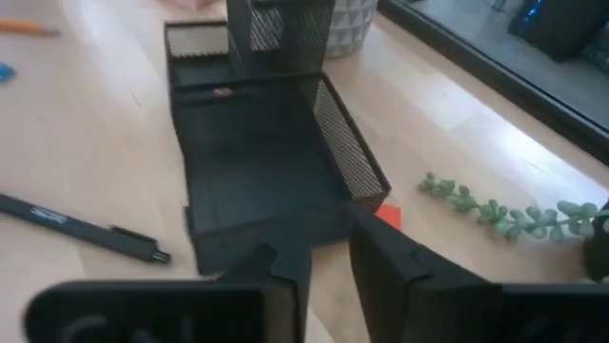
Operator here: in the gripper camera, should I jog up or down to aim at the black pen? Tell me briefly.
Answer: Shift down.
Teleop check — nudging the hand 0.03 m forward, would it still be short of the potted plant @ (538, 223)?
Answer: yes
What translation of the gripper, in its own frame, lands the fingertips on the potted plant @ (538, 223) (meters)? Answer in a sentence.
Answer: It's 0.14 m right, 0.04 m down and 0.08 m forward in the gripper's frame.
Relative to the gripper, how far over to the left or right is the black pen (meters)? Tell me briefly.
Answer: Close to 0.11 m left.
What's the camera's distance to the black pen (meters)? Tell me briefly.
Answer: Approximately 0.17 m.
